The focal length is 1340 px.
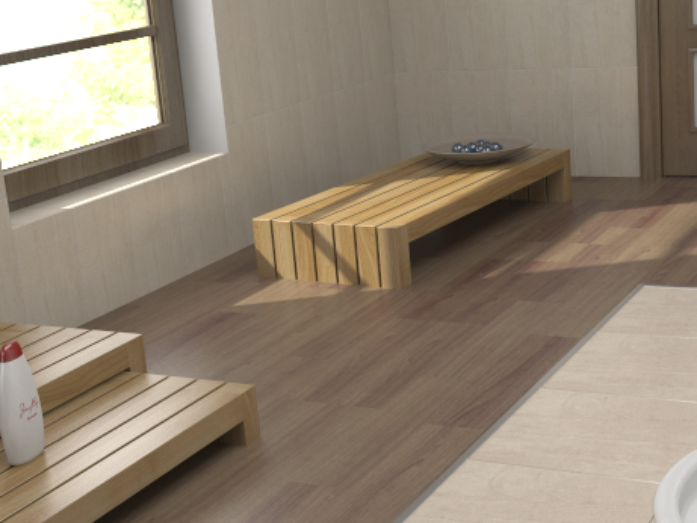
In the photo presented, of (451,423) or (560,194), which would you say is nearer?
(451,423)

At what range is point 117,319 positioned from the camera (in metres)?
4.58

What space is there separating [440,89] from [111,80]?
2.02m

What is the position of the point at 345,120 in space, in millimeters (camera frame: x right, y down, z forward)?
(-14, -646, 6142)

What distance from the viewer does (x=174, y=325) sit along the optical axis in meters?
4.45

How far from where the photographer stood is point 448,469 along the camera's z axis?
311cm

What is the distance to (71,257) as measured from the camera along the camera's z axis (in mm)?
4491

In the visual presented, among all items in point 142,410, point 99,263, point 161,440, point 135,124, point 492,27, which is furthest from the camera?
point 492,27

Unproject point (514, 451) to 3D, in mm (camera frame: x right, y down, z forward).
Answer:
(396, 452, 3190)

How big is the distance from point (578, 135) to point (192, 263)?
206cm

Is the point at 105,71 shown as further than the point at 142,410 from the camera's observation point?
Yes

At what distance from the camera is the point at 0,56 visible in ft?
14.4

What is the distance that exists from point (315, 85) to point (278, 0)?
17.9 inches

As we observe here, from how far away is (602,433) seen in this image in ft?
10.7

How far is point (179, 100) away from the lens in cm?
527

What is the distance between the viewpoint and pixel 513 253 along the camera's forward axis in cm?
499

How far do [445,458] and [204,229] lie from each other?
7.31 feet

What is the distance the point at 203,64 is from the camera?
5.25 meters

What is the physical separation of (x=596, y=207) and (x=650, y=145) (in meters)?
0.62

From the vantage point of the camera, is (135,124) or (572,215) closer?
(135,124)

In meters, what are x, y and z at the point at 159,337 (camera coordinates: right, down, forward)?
(-0.61, 0.25, 4.33)

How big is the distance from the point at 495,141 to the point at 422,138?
0.80 metres

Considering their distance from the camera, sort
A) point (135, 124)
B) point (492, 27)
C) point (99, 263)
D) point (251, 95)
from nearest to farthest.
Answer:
point (99, 263), point (135, 124), point (251, 95), point (492, 27)
